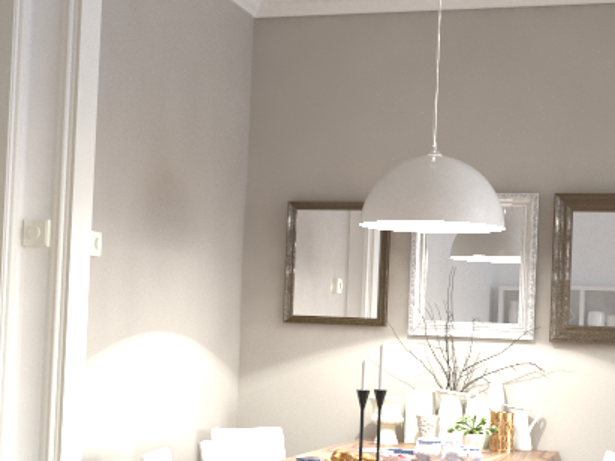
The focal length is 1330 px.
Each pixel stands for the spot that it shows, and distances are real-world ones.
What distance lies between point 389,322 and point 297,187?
757 millimetres

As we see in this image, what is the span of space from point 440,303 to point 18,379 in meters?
2.35

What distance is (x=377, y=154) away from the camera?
6.05 meters

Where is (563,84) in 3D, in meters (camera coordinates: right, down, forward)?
(1.10, -0.63, 5.85)

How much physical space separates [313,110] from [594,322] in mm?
1579

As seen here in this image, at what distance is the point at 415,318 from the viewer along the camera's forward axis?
591 centimetres

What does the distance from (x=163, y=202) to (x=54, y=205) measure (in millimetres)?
1148

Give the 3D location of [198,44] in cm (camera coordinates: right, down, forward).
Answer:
(-46, -78, 558)

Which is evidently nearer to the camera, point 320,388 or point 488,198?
point 488,198

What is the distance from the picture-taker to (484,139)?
5929 millimetres

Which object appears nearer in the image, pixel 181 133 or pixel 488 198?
pixel 488 198

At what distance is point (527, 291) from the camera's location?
19.0 ft

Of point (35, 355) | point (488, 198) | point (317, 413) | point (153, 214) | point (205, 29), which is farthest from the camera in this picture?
point (317, 413)

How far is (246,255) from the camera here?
244 inches

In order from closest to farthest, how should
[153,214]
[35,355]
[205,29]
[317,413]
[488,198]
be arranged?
[35,355]
[488,198]
[153,214]
[205,29]
[317,413]

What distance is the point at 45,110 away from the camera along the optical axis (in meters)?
4.16

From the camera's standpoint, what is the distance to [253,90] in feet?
20.5

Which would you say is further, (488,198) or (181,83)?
(181,83)

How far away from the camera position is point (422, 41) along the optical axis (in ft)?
19.8

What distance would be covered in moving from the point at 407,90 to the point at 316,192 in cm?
61

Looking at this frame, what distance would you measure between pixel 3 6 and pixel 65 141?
45 cm

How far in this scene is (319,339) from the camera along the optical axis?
6058mm

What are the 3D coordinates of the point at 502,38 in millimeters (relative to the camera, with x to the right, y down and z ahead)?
(847, -840, 5944)
